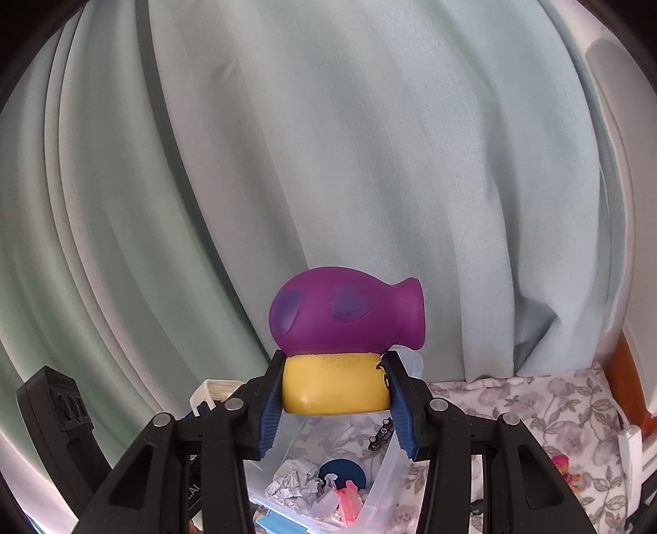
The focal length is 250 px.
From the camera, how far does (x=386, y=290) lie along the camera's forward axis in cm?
9.9

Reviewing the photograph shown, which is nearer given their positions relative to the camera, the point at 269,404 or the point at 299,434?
the point at 269,404

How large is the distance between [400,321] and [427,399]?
0.032 metres

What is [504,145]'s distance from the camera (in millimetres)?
214

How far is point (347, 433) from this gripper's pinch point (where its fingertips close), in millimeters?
420

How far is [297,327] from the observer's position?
0.091m

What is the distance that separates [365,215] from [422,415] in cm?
28.1

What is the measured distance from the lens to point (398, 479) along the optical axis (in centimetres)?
31.8

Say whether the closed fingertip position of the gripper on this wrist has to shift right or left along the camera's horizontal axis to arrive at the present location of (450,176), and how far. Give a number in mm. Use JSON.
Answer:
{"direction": "right", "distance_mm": 116}

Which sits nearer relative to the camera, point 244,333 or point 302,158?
point 302,158

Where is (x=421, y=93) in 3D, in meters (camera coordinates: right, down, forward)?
(0.088, -0.193, 0.182)

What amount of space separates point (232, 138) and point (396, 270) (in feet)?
1.067

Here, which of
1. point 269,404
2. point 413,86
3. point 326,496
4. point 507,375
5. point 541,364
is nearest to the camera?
point 269,404

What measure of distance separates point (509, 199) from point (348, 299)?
28.3 cm

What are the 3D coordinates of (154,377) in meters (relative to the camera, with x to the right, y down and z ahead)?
(-0.229, 0.113, 0.253)

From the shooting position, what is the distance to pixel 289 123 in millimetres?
271

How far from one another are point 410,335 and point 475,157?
7.69 inches

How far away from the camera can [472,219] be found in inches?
8.71

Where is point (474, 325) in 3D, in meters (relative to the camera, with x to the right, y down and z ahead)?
(0.196, 0.049, 0.307)

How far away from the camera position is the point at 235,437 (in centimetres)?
6.3

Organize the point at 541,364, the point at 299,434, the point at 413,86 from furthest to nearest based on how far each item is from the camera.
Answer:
the point at 299,434, the point at 541,364, the point at 413,86

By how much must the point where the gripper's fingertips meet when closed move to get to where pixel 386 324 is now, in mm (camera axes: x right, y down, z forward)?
(19, -23, -36)

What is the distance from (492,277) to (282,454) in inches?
16.34

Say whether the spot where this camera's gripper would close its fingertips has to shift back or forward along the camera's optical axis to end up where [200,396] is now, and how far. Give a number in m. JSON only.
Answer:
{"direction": "forward", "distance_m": 0.036}

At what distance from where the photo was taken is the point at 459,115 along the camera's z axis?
17.2cm

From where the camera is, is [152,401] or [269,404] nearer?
[269,404]

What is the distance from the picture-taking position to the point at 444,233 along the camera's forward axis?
12.73 inches
